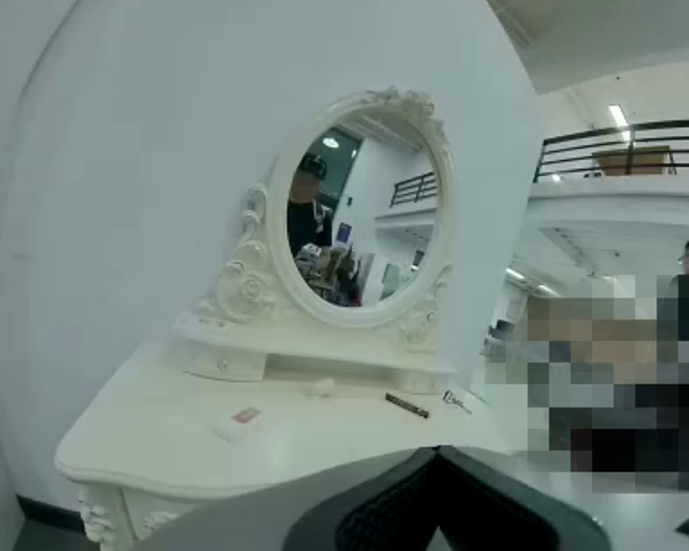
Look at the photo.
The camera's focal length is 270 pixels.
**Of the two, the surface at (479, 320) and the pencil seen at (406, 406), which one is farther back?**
surface at (479, 320)

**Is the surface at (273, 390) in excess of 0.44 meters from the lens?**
yes

